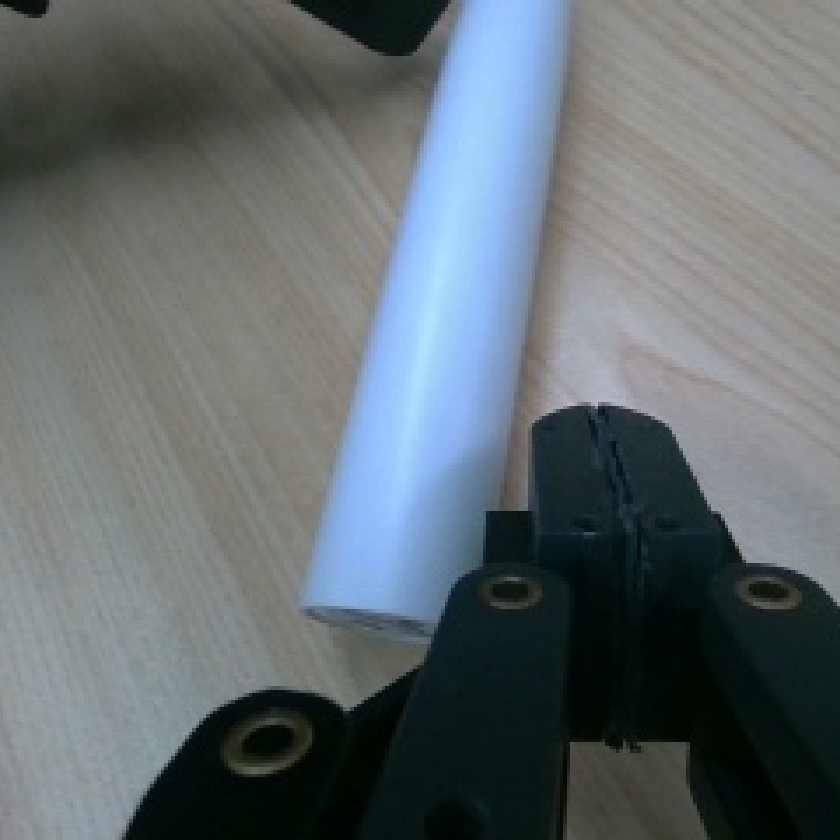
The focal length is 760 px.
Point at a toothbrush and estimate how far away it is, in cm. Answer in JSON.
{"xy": [467, 299], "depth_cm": 12.0}
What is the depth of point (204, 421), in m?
0.144
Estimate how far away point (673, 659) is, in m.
0.078
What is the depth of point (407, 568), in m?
0.106
